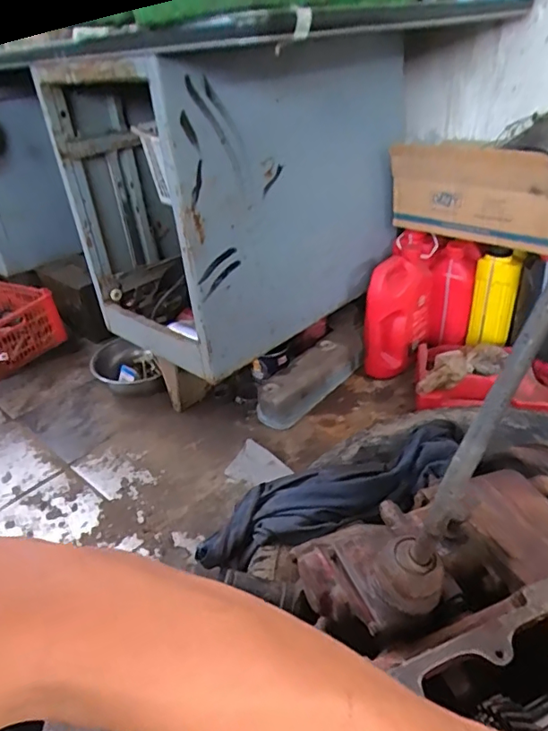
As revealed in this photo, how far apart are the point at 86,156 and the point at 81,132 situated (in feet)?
0.18

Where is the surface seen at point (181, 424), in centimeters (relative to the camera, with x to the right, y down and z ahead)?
(-21.2, 13.4, 119.9)

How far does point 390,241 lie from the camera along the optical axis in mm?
1283

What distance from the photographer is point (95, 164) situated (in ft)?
3.87

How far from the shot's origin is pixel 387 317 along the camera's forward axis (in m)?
1.21

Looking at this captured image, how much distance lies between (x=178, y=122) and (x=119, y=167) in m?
0.42

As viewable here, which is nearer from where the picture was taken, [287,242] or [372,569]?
[372,569]

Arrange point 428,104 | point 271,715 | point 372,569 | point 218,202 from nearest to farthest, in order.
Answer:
point 271,715 → point 372,569 → point 218,202 → point 428,104

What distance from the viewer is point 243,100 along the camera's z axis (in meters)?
0.85

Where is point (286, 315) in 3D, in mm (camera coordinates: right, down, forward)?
(27, -104, 1096)

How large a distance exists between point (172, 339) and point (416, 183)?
62.3 centimetres

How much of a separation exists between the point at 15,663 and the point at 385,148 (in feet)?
4.04

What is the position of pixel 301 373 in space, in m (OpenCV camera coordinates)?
(0.062, 0.017, 1.195)

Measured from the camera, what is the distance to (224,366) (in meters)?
1.02

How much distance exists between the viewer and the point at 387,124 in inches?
46.09

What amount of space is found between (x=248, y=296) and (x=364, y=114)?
1.545 ft

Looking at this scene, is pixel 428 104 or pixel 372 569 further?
pixel 428 104

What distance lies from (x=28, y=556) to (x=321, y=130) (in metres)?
1.00

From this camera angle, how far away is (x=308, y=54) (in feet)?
3.02

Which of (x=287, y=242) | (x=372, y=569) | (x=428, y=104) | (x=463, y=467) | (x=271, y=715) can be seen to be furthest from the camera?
(x=428, y=104)

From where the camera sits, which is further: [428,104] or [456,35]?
[428,104]

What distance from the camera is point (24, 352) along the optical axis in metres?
1.36

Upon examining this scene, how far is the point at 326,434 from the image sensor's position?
1.13 metres
